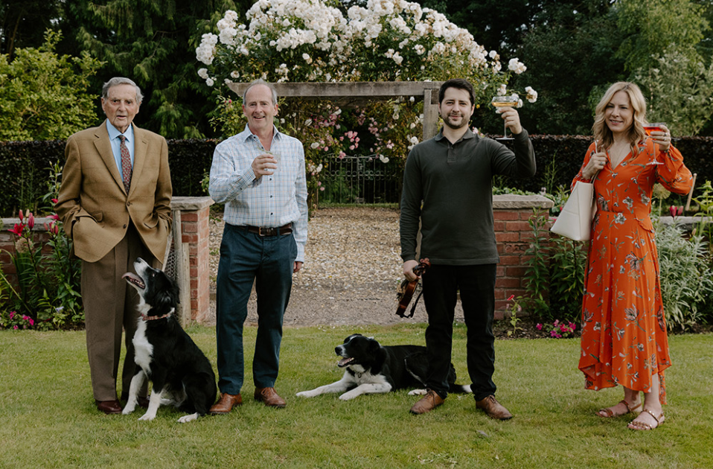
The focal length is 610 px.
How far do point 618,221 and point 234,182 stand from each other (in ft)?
7.07

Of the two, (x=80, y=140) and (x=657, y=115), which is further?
(x=657, y=115)

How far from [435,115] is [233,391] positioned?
15.4 feet

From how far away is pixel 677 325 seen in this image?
5645 mm

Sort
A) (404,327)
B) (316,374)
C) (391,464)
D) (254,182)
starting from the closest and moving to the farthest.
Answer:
(391,464) < (254,182) < (316,374) < (404,327)

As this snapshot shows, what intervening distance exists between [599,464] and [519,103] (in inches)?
81.0

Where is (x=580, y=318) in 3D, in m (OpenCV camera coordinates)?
(2.05, 0.77, 5.61)

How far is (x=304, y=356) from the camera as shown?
490 cm

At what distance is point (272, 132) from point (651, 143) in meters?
2.15

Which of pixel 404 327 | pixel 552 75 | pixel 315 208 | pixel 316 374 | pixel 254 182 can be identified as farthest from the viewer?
pixel 552 75

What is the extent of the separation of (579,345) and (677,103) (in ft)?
41.0

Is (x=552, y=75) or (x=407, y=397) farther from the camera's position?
(x=552, y=75)

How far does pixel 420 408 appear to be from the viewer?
360cm

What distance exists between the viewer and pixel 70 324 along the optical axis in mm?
5750

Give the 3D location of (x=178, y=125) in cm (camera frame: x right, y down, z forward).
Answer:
(-508, -311, 1739)

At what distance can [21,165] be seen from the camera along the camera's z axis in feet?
36.5

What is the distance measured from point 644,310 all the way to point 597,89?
54.6 feet

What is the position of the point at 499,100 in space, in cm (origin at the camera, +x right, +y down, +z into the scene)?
(77, -73, 330)

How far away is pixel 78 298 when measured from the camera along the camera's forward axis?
5781mm

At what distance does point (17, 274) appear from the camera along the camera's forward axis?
19.1 feet

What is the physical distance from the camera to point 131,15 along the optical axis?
56.6ft

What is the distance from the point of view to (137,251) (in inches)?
146
